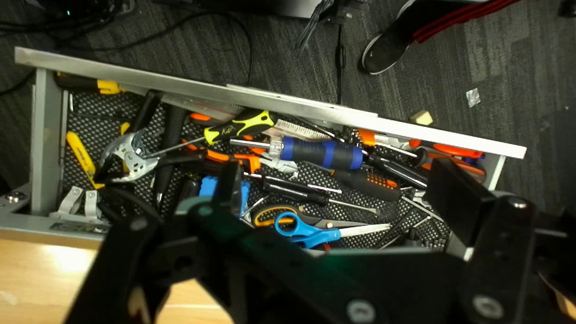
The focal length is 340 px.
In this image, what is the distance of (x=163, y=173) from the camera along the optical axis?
0.520 metres

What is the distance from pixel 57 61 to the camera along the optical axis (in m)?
0.454

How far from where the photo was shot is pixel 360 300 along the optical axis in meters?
0.069

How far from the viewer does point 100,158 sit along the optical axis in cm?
53.1

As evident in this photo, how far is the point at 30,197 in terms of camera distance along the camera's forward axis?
0.504 m

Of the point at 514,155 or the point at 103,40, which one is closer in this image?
the point at 514,155

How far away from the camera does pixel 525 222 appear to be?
0.095 meters

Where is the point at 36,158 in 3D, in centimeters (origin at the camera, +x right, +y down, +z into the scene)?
(-36.1, -0.5, 48.8)

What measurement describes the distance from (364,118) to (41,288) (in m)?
0.491

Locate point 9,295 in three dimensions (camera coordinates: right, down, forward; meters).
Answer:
(-0.369, 0.178, 0.451)

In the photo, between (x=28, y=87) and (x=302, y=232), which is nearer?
(x=302, y=232)

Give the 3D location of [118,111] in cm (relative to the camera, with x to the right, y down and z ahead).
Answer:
(-25.5, -7.6, 51.4)

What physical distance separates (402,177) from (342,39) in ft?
3.234

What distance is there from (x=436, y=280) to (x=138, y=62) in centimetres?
150.2

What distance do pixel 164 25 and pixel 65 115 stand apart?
0.977 meters

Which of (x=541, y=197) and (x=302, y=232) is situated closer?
(x=302, y=232)

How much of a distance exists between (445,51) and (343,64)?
0.421 m

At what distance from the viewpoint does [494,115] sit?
148.0 cm

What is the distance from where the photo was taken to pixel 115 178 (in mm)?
516

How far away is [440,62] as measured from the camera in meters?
1.410

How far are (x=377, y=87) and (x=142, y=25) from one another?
97.9 centimetres
